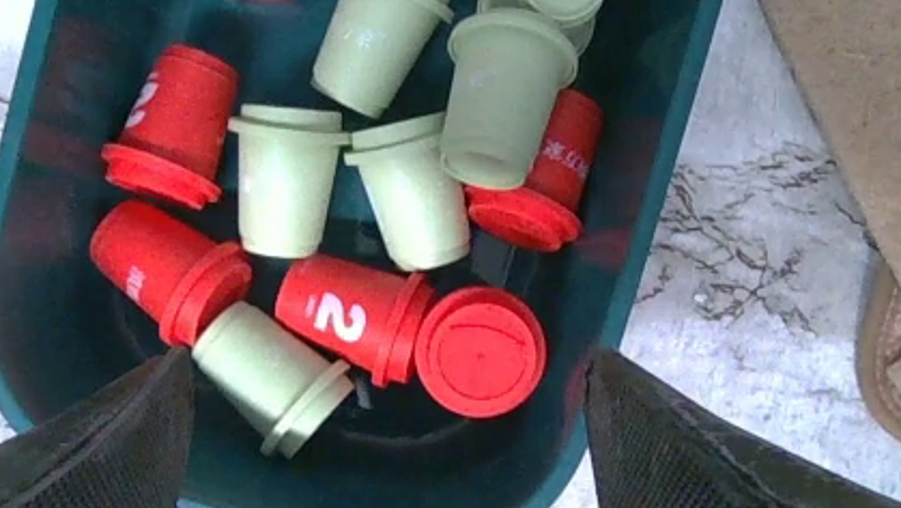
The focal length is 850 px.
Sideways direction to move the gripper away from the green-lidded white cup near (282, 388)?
right
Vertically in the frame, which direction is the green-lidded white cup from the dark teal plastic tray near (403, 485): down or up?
up
